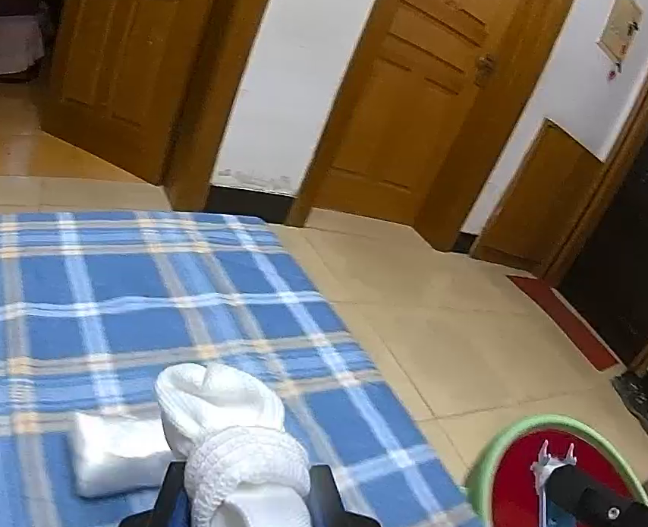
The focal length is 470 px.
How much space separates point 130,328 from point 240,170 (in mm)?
1438

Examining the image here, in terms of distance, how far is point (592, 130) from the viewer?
2366 millimetres

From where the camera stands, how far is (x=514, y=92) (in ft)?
6.652

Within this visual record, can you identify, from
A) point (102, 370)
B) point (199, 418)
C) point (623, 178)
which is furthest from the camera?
point (623, 178)

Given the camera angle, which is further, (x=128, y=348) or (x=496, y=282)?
(x=496, y=282)

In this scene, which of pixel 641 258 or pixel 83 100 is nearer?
pixel 83 100

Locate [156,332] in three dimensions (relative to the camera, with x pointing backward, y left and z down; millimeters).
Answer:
(-272, 103, 41)

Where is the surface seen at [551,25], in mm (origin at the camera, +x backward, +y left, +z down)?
(-1823, -1095, -1171)

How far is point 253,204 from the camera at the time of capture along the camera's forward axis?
1.751 metres

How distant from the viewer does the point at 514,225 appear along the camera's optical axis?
8.328 ft

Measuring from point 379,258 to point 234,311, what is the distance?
1.667 metres

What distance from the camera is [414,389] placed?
129.8 centimetres

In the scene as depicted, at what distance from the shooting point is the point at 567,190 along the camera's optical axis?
253.1 centimetres

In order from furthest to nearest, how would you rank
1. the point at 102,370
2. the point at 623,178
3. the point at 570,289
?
the point at 570,289, the point at 623,178, the point at 102,370

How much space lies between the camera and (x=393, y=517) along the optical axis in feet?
0.730

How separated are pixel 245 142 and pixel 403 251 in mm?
923

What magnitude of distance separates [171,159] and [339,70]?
0.705 m

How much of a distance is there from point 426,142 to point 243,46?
112.9 cm

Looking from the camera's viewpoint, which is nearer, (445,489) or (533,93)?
(445,489)

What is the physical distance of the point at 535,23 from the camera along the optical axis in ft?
6.136

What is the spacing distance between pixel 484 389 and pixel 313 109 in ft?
3.683

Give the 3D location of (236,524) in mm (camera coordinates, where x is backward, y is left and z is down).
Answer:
(-84, 17, 54)

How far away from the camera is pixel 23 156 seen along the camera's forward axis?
163.5 cm
